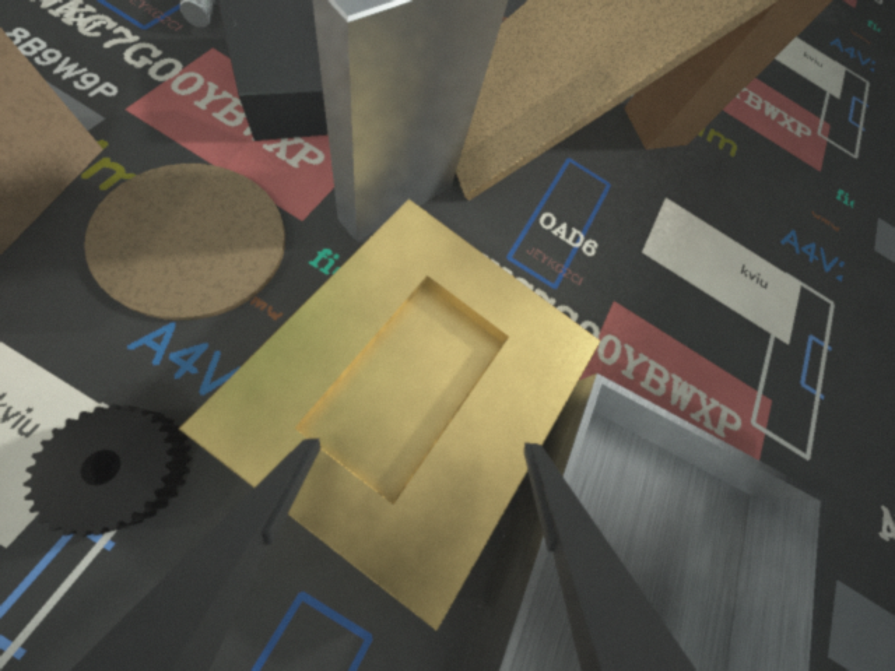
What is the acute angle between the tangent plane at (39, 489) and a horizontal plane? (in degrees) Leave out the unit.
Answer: 0
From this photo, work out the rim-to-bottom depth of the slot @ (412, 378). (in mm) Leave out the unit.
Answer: 10
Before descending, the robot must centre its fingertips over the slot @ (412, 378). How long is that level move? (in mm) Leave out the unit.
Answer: 30
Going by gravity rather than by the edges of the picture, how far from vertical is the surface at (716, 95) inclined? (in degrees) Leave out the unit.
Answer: 0
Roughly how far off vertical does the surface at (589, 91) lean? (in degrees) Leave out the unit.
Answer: 46
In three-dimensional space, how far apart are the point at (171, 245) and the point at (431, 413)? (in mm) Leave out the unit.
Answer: 160
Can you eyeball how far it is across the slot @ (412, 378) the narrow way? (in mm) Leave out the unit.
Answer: 49
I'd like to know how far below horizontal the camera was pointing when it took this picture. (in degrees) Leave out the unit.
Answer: 68
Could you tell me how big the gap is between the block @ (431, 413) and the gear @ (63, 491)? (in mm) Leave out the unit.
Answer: 10
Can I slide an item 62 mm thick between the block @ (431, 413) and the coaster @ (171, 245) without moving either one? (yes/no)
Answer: No.
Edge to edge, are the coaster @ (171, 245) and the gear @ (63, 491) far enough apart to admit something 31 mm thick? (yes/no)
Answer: Yes.
